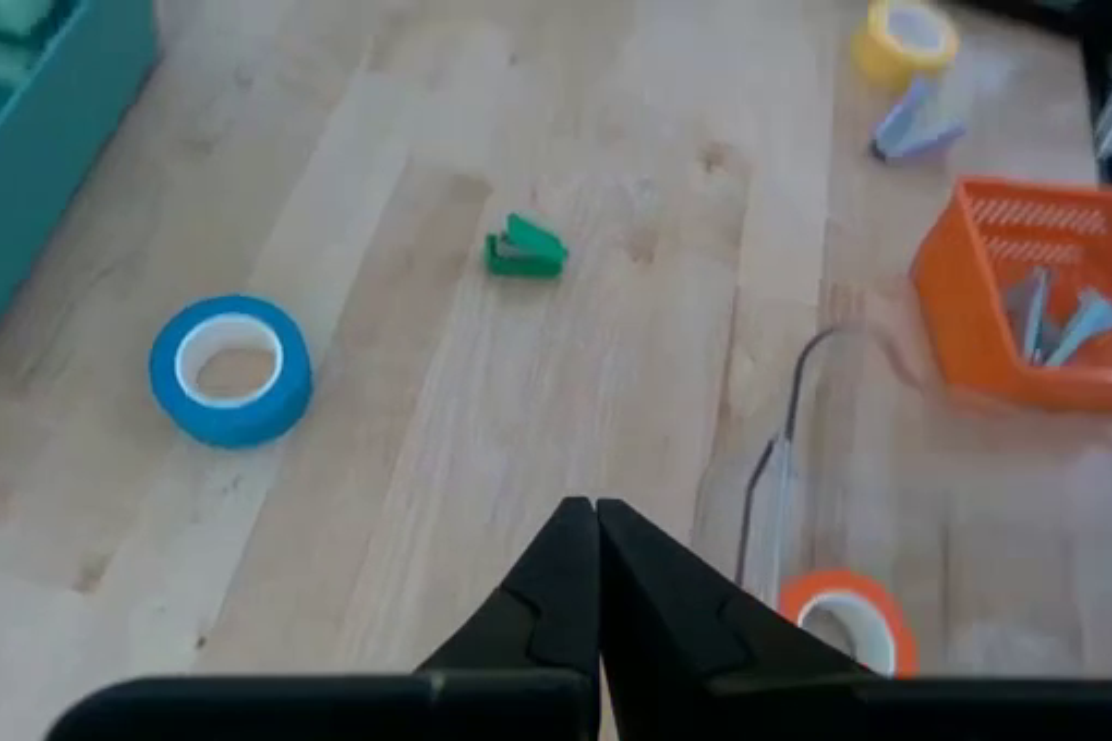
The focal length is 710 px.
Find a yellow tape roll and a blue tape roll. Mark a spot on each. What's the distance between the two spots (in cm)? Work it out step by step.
Yellow tape roll: at (908, 40), depth ≈ 44.9 cm
Blue tape roll: at (225, 323), depth ≈ 30.1 cm
Gap in the image plane ≈ 42.4 cm
Depth gap = 44.9 - 30.1 = 14.8 cm
Distance = sqrt(gap in the image plane^2 + depth gap^2) = sqrt(42.4^2 + 14.8^2) = 44.9 cm
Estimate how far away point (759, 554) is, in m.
0.32
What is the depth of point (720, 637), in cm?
6.4
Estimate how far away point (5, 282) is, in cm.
28.8
